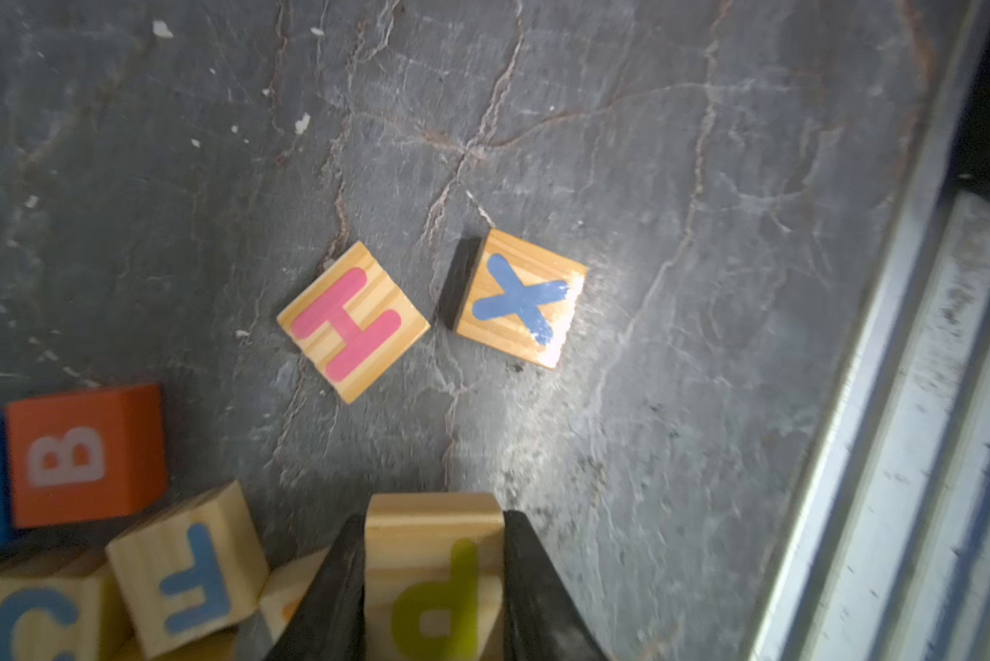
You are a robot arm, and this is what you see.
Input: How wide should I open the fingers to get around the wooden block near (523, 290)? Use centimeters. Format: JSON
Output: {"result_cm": 3.0}
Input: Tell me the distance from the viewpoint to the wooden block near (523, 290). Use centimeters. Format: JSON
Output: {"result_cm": 11.1}
